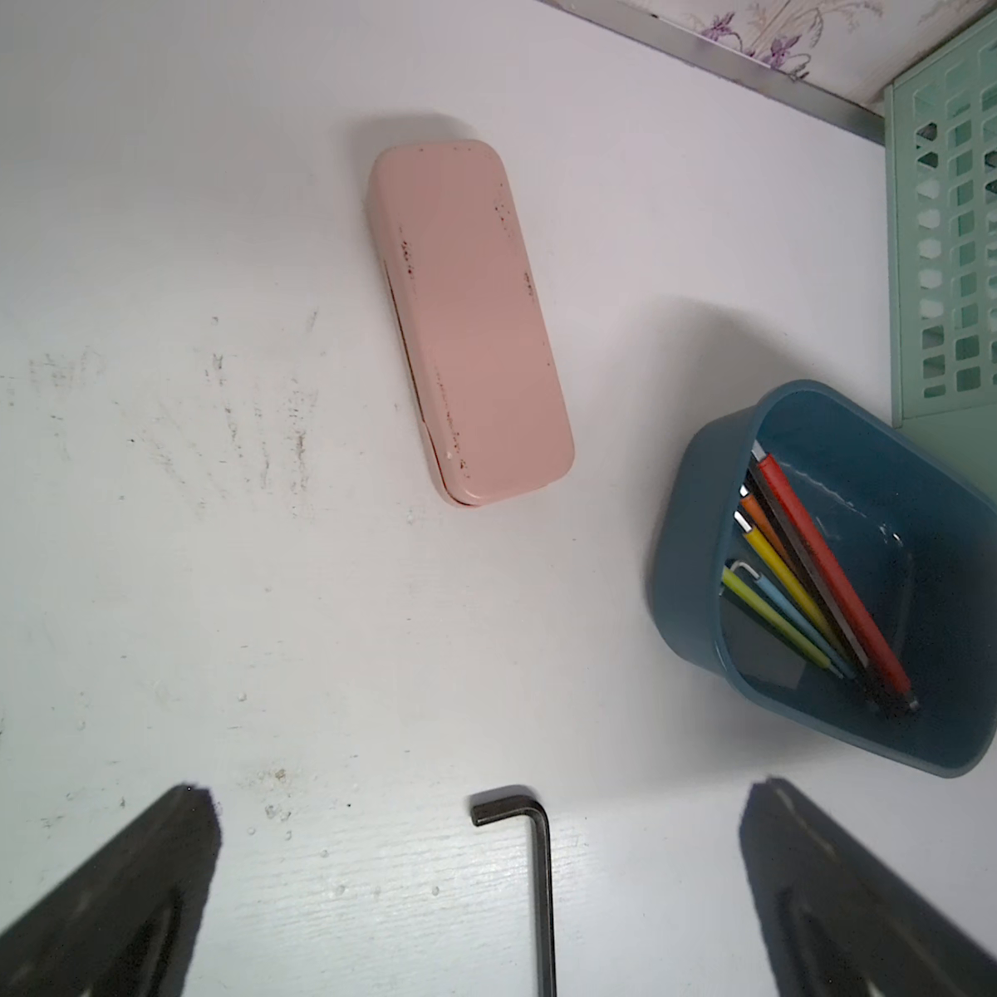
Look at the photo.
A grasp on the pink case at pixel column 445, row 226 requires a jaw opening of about 7.0 cm.
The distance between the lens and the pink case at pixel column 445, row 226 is 26.7 cm.
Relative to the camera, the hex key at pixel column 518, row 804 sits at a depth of 29.1 cm.
